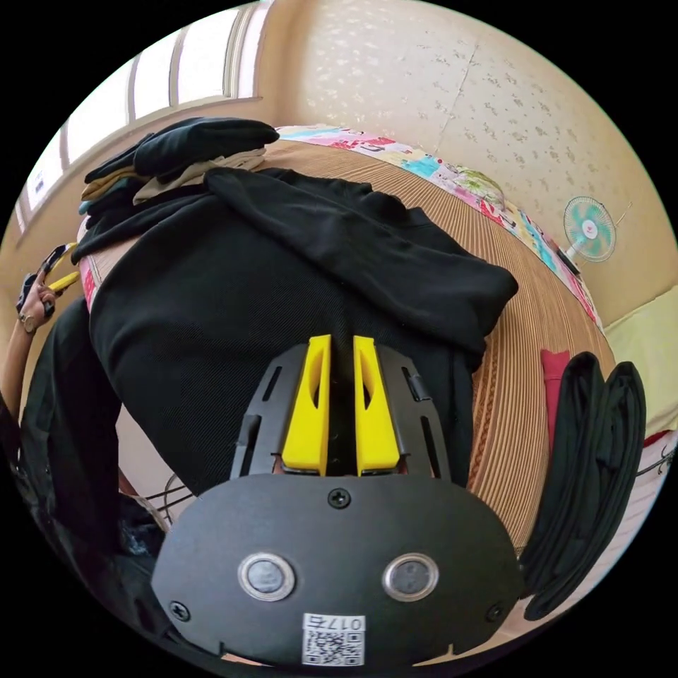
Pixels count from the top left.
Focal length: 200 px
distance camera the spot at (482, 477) Somewhere near 14.0 centimetres.
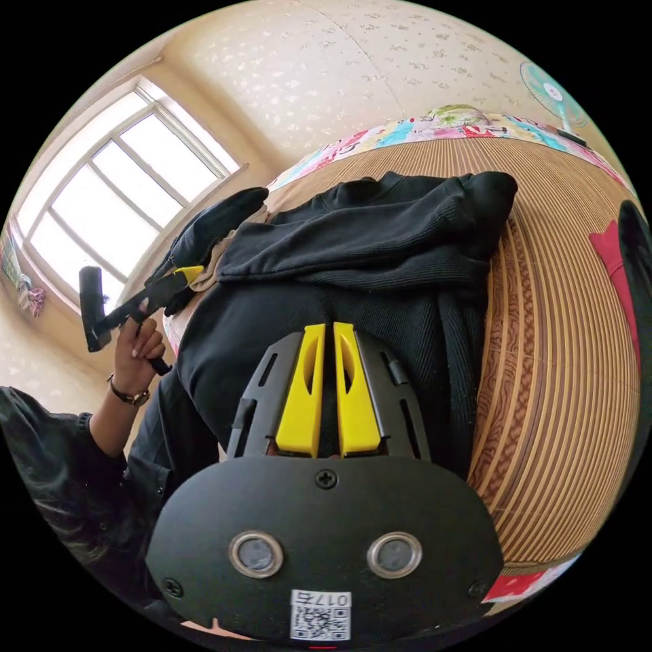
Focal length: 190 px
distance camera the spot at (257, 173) Somewhere near 125.8 centimetres.
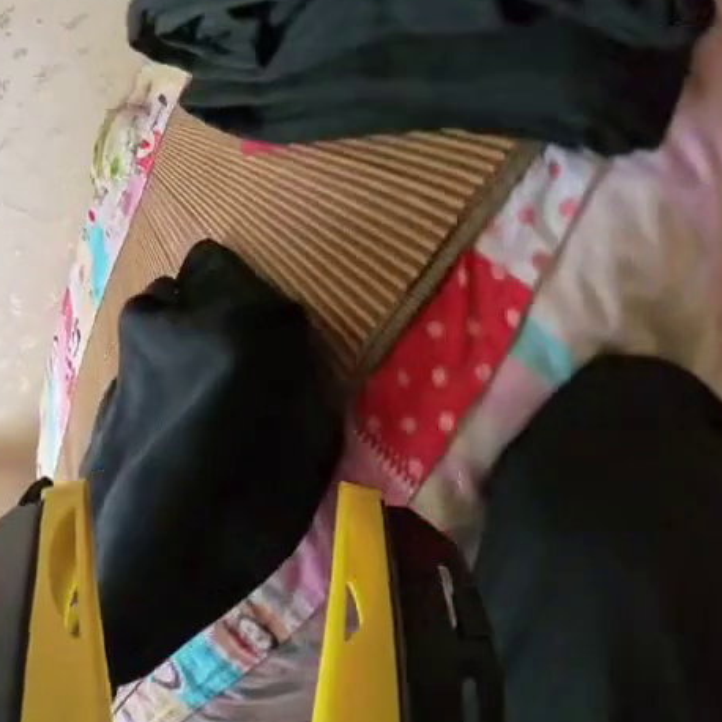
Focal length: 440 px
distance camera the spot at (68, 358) Somewhere near 111.4 centimetres.
